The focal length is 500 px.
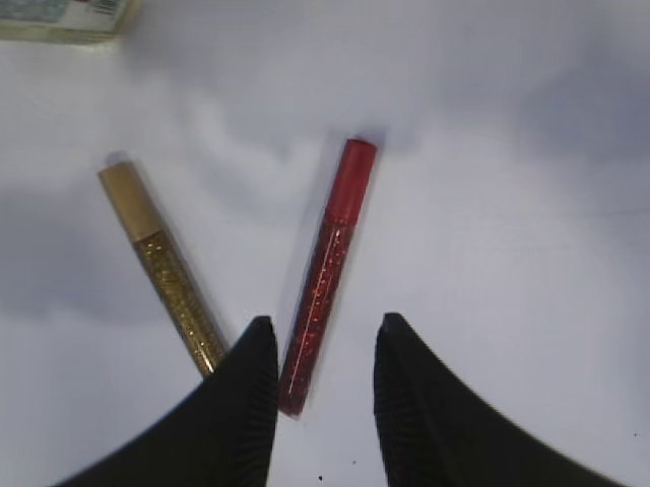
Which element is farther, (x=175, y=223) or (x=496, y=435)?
(x=175, y=223)

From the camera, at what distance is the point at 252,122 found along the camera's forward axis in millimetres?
204

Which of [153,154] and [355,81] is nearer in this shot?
[355,81]

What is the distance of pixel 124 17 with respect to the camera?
19.5cm

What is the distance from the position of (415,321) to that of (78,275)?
0.16 metres

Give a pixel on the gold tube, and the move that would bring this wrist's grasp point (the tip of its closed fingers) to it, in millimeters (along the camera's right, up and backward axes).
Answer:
(164, 266), offset (-69, 7, -95)

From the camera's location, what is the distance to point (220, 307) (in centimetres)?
23.2

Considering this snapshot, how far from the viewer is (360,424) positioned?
239 millimetres

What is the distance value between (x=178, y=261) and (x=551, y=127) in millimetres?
162

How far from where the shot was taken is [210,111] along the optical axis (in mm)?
206

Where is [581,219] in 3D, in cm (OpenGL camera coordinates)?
(9.8, 0.2, -19.5)

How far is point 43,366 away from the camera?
0.850 feet

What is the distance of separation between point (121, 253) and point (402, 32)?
6.15 inches

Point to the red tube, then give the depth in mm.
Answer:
[328,270], 204 mm

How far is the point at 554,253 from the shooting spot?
0.656ft

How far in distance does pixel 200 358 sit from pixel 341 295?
0.07 metres

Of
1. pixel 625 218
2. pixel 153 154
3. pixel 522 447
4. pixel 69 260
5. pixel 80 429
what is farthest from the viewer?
pixel 80 429

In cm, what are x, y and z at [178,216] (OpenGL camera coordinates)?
(-6.6, 0.4, -22.2)

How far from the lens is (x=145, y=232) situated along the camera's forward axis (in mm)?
213
